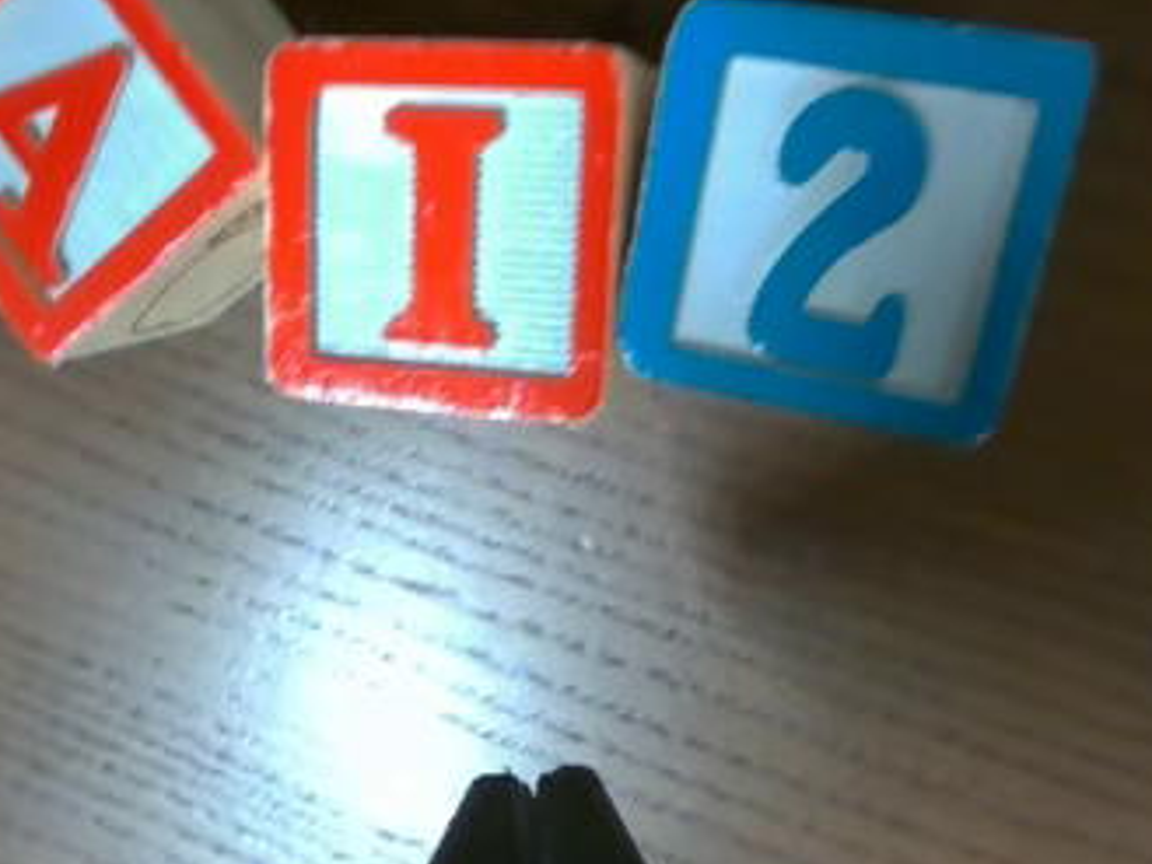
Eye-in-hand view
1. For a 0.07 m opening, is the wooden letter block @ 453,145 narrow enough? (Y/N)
Y
